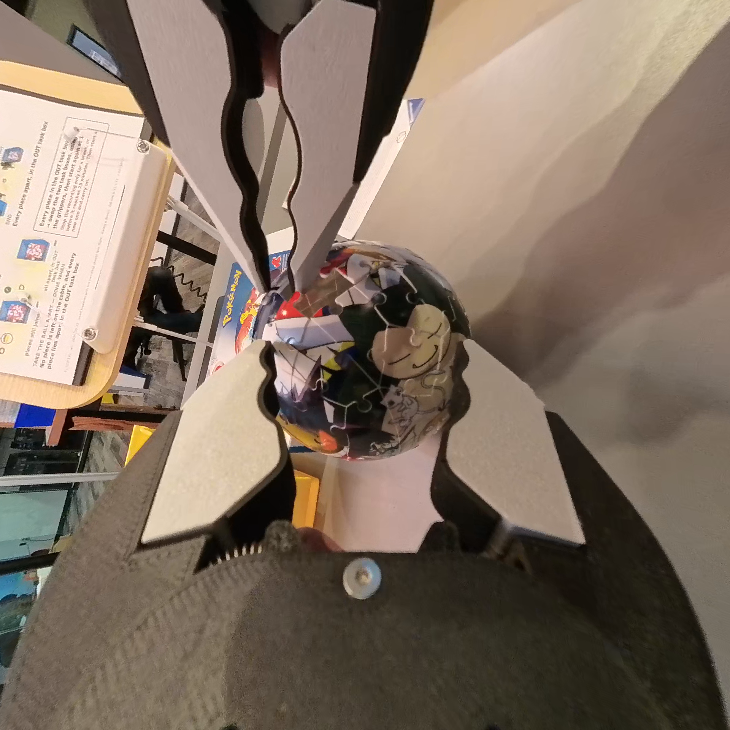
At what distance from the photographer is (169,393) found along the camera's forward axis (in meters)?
2.925

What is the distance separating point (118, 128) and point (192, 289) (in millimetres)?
3168

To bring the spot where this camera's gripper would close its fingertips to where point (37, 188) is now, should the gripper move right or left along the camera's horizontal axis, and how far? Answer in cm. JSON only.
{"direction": "left", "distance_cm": 33.1}

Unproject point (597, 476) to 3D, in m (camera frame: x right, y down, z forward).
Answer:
(0.052, 0.025, 0.069)

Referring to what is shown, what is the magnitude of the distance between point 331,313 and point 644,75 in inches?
9.11

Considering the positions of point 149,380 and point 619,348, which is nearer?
point 619,348

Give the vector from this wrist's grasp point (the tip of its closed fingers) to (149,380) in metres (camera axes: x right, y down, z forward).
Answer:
(-2.492, 0.188, 3.400)

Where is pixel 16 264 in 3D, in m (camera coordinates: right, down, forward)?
(-0.343, -0.099, 0.302)

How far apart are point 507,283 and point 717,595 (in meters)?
0.176

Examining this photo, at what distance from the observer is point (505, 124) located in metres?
0.232

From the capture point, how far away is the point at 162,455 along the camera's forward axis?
7.4 cm

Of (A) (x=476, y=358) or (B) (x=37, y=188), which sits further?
(B) (x=37, y=188)

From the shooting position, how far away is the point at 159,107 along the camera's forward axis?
0.095 meters

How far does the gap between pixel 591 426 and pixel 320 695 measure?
17.5 cm

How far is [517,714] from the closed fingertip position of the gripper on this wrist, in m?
0.120

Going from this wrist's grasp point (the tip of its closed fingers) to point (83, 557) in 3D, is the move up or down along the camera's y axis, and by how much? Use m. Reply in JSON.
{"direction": "down", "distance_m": 0.045}

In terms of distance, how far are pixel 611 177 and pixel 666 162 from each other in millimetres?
22

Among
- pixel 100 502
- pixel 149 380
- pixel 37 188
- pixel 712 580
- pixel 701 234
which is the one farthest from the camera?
pixel 149 380

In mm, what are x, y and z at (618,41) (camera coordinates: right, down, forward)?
(156, -200, 189)

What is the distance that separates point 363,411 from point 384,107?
10.6cm

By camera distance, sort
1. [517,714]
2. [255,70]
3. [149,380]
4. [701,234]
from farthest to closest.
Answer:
1. [149,380]
2. [701,234]
3. [255,70]
4. [517,714]

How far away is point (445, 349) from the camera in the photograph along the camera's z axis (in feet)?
0.457

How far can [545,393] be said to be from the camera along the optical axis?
0.586 feet

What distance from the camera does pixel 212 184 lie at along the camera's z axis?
0.109 metres

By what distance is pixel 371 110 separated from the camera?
0.306 feet

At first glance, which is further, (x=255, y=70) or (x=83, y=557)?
(x=255, y=70)

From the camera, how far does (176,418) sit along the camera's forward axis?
3.31 inches
